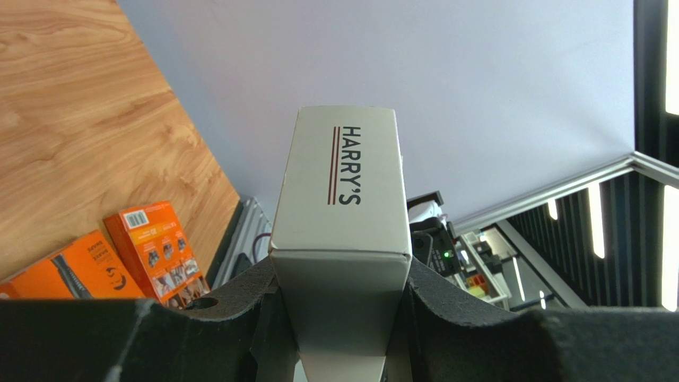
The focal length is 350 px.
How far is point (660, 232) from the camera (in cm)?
241.7
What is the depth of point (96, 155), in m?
0.416
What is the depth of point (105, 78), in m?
0.485
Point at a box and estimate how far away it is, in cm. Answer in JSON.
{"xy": [340, 253], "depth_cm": 7.9}
